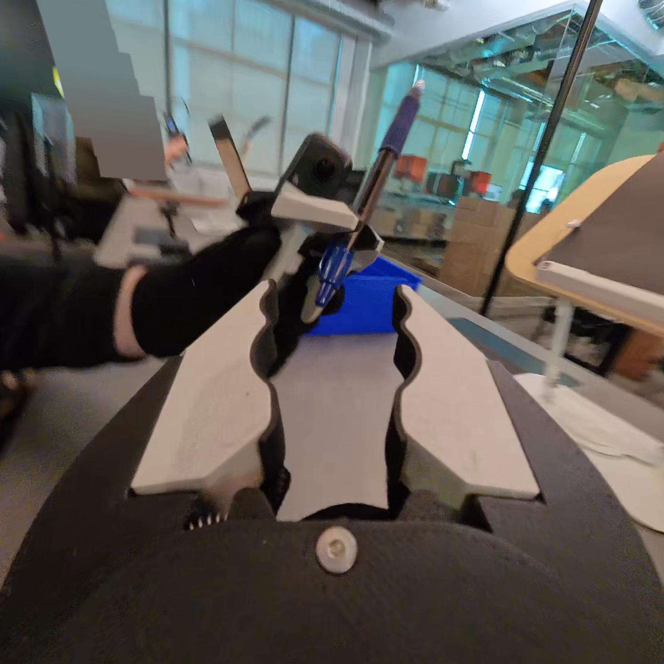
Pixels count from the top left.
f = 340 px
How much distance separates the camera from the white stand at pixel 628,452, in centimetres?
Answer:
roughly 37.6 cm
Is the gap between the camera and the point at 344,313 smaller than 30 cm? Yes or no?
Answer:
no
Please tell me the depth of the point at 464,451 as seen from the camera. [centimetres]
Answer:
roughly 6.9 cm
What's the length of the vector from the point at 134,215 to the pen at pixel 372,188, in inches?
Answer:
roughly 53.0 in
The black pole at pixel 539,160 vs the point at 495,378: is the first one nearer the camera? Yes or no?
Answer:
no
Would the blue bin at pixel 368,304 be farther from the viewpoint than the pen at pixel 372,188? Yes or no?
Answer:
yes
